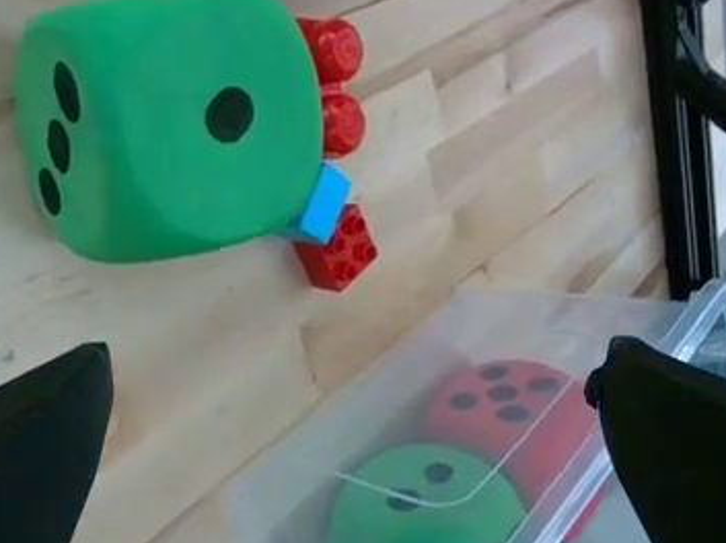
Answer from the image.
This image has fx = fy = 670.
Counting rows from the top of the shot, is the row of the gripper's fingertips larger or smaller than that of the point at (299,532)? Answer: Smaller
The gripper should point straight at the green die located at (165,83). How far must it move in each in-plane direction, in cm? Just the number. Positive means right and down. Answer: [-4.6, -3.6]
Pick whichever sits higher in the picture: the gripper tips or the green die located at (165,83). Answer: The green die located at (165,83)
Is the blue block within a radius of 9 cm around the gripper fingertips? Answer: Nope
